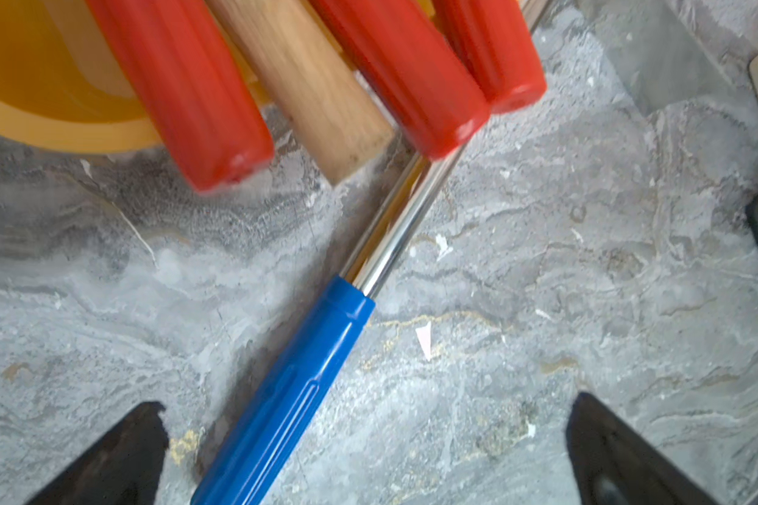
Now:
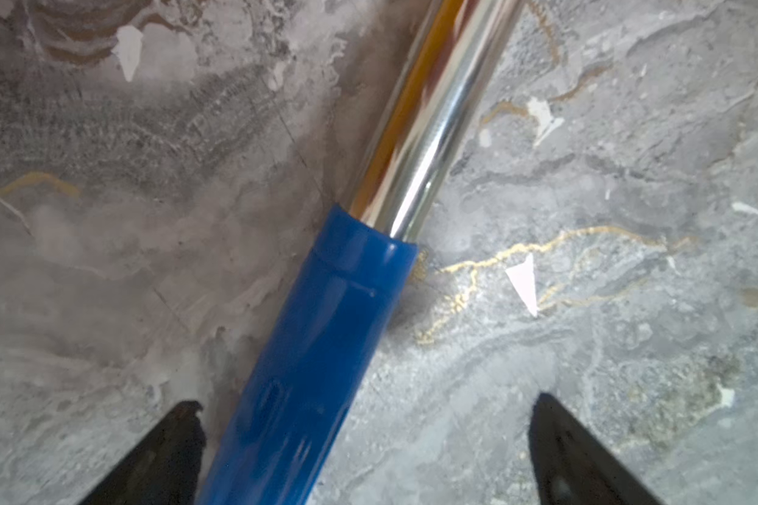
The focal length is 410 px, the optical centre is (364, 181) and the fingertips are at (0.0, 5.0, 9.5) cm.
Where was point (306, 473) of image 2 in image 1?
[297, 433]
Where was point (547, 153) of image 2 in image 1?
[443, 265]
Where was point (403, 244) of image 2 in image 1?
[370, 301]
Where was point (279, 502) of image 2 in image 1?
[276, 453]
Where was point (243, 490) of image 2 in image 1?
[262, 433]
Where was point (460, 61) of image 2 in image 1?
[409, 210]
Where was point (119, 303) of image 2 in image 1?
[194, 315]
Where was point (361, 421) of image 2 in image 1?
[321, 416]
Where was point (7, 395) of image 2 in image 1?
[107, 366]
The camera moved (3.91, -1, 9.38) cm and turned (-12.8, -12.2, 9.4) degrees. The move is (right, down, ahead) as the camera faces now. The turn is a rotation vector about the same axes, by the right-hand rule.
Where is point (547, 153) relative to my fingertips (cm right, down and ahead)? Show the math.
Same point in image 1: (443, 265)
Lens distortion: small
With the camera's turn undone = (443, 265) rotated by (12.8, 12.2, -9.4) degrees = (543, 153)
Disparity in x = 543 - 547 = -4 px, too small to triangulate
Estimated depth ~ 12.6 cm
Right of the camera = (x - centre x) * depth / focal length = (547 - 364) * 12.6 / 410 = 5.6 cm
Down from the camera = (y - centre y) * depth / focal length = (153 - 181) * 12.6 / 410 = -0.9 cm
Offset = (right, down, depth) - fingertips = (5.6, -0.9, 12.6) - (0.0, 5.0, 9.5) = (5.6, -5.9, 3.1) cm
Between the fingers? no
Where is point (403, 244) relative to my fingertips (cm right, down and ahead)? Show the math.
Same point in image 1: (370, 301)
Lens distortion: small
With the camera's turn undone = (370, 301) rotated by (12.8, 12.2, -9.4) degrees = (469, 199)
Disparity in x = 469 - 403 = 66 px
Pixels from centre = 469 - 364 = 105 px
Depth = (focal length * move right - pixels from centre * move ahead) / disparity = (410 * 3.91 - 105 * 9.38) / 66 = (1603.1 - 984.9) / 66 = 618.2 / 66 = 9.4 cm
Right of the camera = (x - centre x) * depth / focal length = (403 - 364) * 9.4 / 410 = 0.9 cm
Down from the camera = (y - centre y) * depth / focal length = (244 - 181) * 9.4 / 410 = 1.4 cm
Offset = (right, down, depth) - fingertips = (0.9, 1.4, 9.4) - (0.0, 5.0, 9.5) = (0.9, -3.6, -0.1) cm
Between the fingers? no
